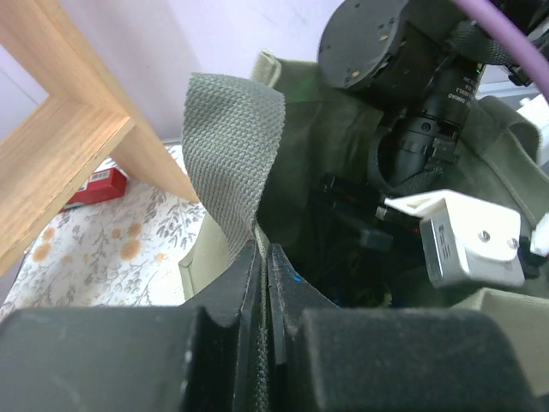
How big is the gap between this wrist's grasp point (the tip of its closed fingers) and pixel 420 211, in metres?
0.101

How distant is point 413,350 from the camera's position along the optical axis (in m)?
0.031

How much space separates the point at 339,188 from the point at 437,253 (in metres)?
0.090

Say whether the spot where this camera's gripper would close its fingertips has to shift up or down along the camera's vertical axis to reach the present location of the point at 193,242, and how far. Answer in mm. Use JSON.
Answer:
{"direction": "down", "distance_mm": 38}

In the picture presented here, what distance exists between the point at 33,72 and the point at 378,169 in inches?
20.26

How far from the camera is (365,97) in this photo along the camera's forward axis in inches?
7.73

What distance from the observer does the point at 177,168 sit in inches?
21.26

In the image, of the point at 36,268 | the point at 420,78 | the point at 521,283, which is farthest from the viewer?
the point at 36,268

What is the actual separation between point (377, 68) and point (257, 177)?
98mm

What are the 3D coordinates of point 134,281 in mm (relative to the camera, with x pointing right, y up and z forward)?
(-222, -119, 556)

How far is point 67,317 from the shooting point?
3.3 centimetres

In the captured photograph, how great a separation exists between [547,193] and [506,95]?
0.451 m

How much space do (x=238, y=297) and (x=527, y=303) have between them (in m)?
0.135

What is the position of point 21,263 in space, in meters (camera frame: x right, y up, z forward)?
(-0.476, -0.106, 0.643)

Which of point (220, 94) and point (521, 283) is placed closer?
point (220, 94)

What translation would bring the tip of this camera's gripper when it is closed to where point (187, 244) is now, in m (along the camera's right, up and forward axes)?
(-0.134, -0.041, 0.420)

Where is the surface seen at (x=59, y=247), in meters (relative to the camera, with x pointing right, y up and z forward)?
(-0.400, -0.074, 0.640)

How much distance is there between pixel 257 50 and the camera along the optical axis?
56.9 centimetres

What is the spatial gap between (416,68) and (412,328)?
19.0cm

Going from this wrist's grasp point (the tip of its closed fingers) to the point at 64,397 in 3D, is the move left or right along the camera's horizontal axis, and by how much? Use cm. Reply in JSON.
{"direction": "left", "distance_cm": 1.6}

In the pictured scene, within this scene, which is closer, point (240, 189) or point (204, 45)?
point (240, 189)

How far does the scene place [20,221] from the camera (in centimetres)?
38.1

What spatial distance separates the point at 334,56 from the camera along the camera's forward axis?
0.630ft

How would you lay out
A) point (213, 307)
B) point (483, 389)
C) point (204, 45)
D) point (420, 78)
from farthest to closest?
1. point (204, 45)
2. point (420, 78)
3. point (213, 307)
4. point (483, 389)

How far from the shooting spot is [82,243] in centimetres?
63.2

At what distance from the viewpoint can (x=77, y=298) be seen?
0.567 metres

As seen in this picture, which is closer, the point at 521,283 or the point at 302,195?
the point at 521,283
